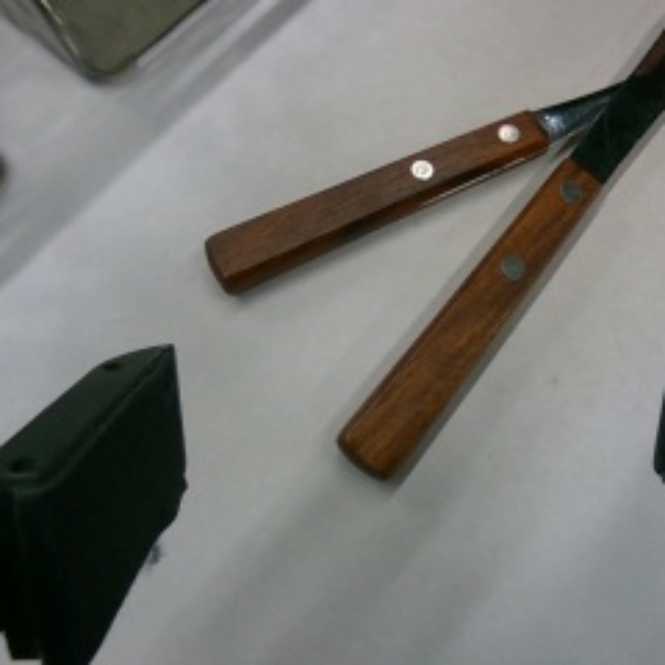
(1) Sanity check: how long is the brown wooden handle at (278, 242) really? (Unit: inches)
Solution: It's about 3.8 in long.
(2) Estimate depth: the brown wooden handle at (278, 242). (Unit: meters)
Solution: Close to 0.156 m.
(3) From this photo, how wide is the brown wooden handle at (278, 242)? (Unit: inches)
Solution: Close to 0.5 in.
